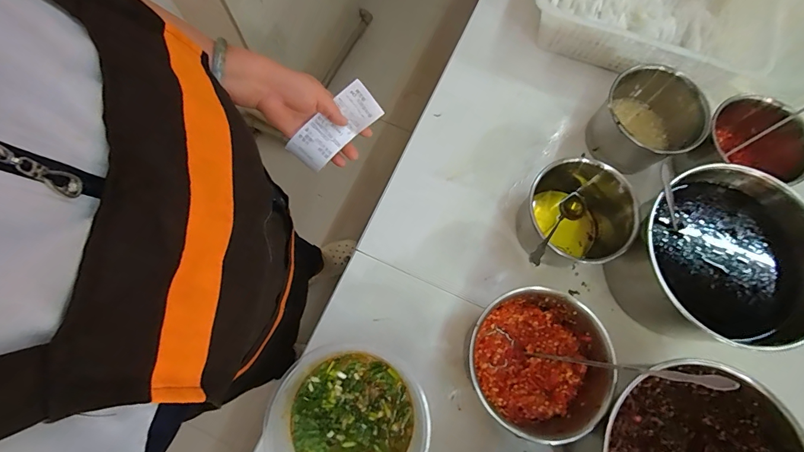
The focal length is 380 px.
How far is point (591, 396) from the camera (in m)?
0.41
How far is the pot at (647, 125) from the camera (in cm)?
56.4
